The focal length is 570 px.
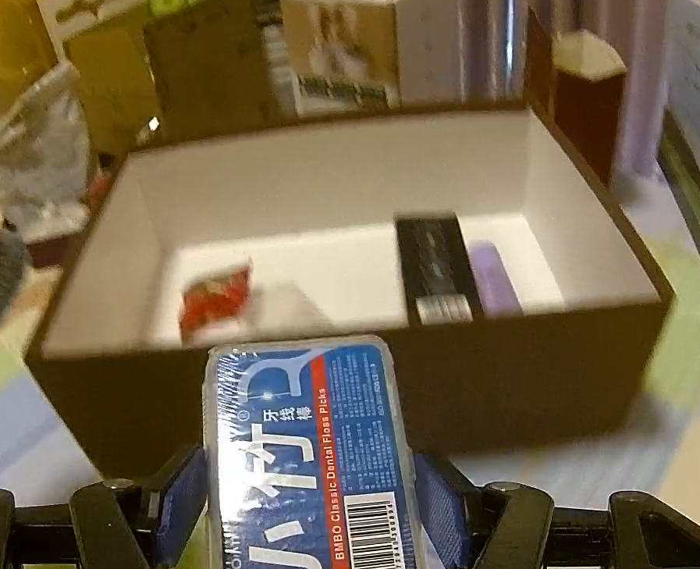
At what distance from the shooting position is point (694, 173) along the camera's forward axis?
1.513ft

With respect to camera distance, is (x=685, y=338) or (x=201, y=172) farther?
(x=201, y=172)

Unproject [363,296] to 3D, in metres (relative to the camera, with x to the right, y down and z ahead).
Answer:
(0.010, 0.010, 0.448)

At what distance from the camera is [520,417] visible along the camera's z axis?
0.310 metres

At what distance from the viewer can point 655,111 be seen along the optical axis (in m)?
1.203

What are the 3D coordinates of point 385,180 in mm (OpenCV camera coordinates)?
(30, -87, 483)

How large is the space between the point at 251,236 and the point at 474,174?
0.200 meters

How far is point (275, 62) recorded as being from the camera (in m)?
1.433

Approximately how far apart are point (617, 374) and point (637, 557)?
249 mm

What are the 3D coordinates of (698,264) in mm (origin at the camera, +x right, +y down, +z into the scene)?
(305, -21, 446)

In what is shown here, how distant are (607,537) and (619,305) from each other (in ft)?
0.665

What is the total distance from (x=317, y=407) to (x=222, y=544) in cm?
4.0

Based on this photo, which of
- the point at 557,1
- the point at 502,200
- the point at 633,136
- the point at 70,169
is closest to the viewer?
the point at 502,200

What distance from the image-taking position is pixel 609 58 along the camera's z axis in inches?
17.44

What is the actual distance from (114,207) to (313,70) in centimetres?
27.0

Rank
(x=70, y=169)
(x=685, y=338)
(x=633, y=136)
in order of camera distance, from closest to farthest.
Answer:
1. (x=685, y=338)
2. (x=70, y=169)
3. (x=633, y=136)

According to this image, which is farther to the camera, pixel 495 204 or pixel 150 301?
pixel 495 204

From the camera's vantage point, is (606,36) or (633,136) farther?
(633,136)

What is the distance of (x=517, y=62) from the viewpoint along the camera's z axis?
4.359 feet

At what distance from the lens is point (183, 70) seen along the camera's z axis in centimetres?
113.4

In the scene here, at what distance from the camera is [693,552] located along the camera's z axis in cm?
7.0

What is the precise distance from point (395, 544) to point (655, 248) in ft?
1.456

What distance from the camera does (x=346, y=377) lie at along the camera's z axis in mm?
145
